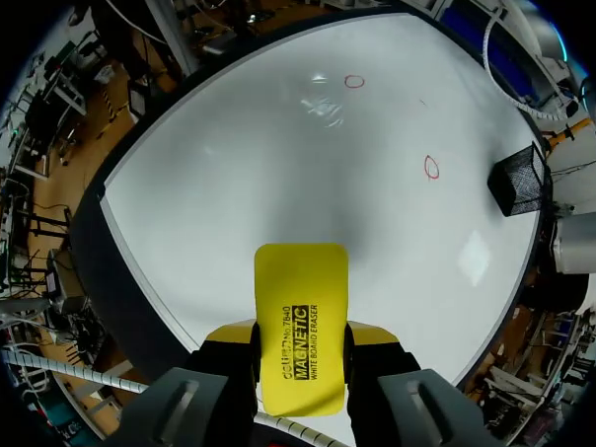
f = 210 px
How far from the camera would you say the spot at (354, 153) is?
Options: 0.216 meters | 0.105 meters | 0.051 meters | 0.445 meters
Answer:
0.216 meters
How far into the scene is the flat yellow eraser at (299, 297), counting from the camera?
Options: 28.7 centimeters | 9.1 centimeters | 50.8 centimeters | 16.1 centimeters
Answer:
9.1 centimeters
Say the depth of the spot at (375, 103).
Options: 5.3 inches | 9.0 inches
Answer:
9.0 inches
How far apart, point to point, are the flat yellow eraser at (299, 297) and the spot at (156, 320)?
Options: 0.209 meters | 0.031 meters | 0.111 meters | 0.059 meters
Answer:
0.209 meters
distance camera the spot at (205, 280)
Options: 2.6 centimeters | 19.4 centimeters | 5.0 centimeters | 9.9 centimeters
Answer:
19.4 centimeters
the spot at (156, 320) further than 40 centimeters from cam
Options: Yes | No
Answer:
No
